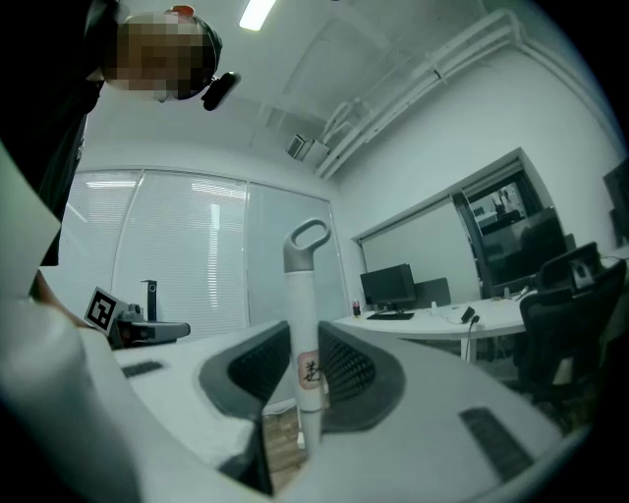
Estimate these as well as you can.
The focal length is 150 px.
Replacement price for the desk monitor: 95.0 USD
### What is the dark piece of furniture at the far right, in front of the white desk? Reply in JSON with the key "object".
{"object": "office chair"}

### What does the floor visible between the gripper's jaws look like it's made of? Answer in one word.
Wood

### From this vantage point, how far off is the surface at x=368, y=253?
Looking through the camera, the surface at x=368, y=253 is about 195 centimeters away.

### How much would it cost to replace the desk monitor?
Replacing the desk monitor would cost 95.0 USD.

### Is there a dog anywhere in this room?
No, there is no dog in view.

